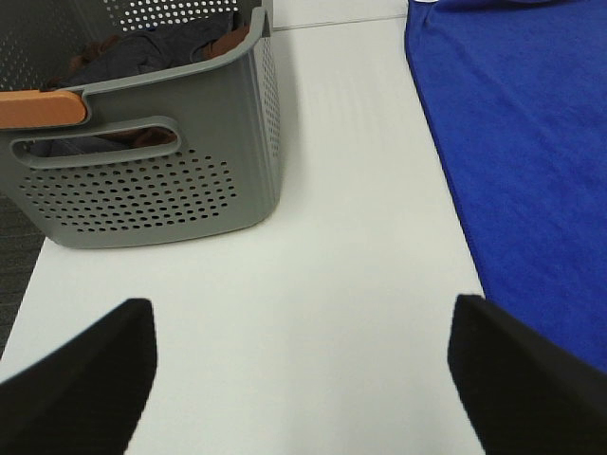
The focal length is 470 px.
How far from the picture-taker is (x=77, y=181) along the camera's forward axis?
37.2 cm

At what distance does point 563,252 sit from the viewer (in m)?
0.415

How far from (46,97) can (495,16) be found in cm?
61.0

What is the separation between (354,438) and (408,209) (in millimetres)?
217

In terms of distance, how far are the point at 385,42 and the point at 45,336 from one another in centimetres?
54.1

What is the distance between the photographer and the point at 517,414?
9.0cm

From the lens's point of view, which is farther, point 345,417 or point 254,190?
point 254,190

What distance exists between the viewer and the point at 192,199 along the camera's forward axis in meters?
0.406

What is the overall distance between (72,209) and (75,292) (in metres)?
0.082

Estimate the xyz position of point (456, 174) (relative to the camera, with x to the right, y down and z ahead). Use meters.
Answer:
(0.160, -0.033, 0.485)

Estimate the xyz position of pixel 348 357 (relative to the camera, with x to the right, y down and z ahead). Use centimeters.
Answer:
(3.7, 11.9, 37.1)

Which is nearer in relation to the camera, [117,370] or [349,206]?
[117,370]

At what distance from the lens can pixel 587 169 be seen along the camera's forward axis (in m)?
0.476

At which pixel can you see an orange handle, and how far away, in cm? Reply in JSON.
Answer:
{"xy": [37, 108], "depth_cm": 30.4}

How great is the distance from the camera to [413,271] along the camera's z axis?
0.415 m

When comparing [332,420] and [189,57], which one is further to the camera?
[189,57]

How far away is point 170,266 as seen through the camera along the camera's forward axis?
441 mm

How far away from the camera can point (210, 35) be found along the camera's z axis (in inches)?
24.06
